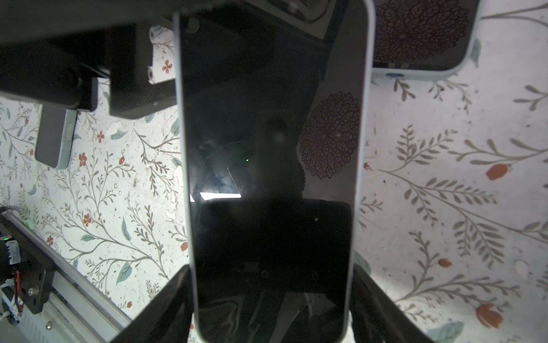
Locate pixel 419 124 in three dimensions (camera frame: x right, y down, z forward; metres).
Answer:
(0.100, -0.027, 0.130)

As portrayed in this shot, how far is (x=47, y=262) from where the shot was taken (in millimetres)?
269

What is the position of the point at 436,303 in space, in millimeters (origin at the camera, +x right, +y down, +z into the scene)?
(105, 82, 122)

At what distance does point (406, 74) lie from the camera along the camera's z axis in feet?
0.423

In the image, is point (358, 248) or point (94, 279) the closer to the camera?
point (358, 248)

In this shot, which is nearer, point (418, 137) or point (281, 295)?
point (281, 295)

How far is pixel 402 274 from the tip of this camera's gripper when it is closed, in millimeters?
97

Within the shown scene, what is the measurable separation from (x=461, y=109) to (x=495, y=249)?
8.2 cm

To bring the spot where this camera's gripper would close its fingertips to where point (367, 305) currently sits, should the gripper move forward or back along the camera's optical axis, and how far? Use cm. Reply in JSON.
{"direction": "back", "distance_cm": 2.1}

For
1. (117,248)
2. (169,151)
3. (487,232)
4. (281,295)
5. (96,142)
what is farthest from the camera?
(96,142)

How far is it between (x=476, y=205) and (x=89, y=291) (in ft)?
1.311

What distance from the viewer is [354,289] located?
0.269ft

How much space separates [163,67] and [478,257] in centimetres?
31.2

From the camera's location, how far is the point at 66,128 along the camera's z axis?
26.6 cm

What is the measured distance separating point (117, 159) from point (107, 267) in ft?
0.408

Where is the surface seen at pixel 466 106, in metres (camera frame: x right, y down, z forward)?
(0.124, -0.036, 0.122)

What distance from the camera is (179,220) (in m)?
0.197

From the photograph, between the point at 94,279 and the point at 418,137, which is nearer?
the point at 418,137

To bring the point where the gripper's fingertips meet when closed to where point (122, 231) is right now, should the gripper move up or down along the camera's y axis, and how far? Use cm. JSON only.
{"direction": "down", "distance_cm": 2.1}

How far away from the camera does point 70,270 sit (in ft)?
0.849

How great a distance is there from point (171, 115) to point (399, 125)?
0.215 meters

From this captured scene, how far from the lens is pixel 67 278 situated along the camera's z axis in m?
0.263

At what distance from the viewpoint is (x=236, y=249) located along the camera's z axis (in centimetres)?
7.8

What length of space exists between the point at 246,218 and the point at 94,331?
0.312m

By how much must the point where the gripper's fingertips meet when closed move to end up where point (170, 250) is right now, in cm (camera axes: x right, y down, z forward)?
(-10.5, 3.1, 10.5)

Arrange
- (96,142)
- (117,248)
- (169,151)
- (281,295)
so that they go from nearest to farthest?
(281,295)
(169,151)
(117,248)
(96,142)

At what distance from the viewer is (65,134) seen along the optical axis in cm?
26.6
